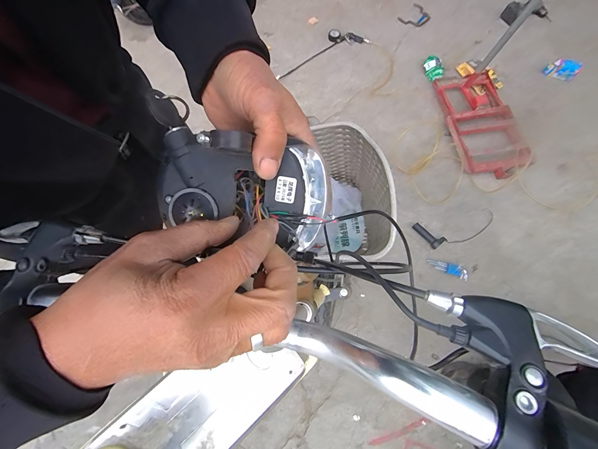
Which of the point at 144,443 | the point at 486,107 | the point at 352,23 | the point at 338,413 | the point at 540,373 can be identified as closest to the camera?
the point at 540,373

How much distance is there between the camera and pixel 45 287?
0.195 metres

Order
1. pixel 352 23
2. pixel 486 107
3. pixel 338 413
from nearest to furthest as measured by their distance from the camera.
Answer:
pixel 338 413 < pixel 486 107 < pixel 352 23

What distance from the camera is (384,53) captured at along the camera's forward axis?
1.537 m

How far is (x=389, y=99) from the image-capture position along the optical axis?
1383 millimetres

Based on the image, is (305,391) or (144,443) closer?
(144,443)

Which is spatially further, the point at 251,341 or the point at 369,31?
the point at 369,31

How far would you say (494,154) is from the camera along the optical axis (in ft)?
4.160

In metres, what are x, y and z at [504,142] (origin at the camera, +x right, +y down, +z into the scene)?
(0.946, -0.379, 1.259)

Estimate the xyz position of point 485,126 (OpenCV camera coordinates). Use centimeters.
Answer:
(92.0, -48.6, 134.8)

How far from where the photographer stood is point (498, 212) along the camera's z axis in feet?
4.008

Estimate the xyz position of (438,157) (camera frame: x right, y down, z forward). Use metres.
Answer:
(0.691, -0.331, 1.359)

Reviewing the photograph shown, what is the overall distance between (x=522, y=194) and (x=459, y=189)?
0.893 ft

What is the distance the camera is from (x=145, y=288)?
0.446ft

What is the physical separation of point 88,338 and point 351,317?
1150 millimetres

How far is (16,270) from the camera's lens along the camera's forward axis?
0.199 meters

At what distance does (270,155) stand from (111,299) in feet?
0.422

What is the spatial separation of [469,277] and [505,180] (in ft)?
1.601

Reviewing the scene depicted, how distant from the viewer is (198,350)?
0.140 metres

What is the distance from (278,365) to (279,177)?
71.1cm

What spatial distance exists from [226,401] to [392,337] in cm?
72.5

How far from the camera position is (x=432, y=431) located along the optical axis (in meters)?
1.002

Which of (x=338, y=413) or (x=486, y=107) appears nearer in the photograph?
(x=338, y=413)
